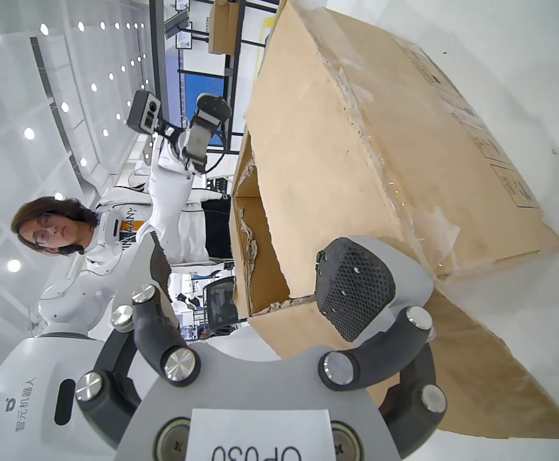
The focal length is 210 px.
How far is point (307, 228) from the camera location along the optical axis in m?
0.147

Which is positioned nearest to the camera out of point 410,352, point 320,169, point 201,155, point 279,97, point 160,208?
point 410,352

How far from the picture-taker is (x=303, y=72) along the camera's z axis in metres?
0.153

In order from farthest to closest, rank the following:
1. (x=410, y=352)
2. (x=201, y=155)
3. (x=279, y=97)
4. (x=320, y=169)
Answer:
1. (x=201, y=155)
2. (x=279, y=97)
3. (x=320, y=169)
4. (x=410, y=352)

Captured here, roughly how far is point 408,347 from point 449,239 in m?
0.065

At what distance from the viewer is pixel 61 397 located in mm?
314

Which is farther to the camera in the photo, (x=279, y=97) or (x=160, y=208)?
(x=160, y=208)

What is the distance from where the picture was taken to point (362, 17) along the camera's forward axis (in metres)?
0.282

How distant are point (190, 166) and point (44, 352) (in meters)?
0.423

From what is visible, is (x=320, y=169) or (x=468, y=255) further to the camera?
(x=320, y=169)

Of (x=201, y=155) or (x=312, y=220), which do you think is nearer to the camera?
(x=312, y=220)

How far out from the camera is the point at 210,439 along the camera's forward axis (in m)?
0.047

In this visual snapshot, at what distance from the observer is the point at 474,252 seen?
96 millimetres

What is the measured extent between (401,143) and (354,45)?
0.346 feet

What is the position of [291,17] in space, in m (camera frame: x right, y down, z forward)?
(0.023, -0.175, 0.164)

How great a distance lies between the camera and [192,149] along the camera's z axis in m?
0.388

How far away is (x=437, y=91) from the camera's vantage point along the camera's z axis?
16.5 cm

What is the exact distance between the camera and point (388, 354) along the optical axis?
6.1cm

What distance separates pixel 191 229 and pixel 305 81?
871 mm

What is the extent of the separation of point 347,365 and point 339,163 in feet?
0.330

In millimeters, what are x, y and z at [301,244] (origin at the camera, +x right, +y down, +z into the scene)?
(27, 14, 157)

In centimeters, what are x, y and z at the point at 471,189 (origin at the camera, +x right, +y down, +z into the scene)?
(11.9, -2.1, 11.1)

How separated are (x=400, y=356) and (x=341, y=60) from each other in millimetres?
178
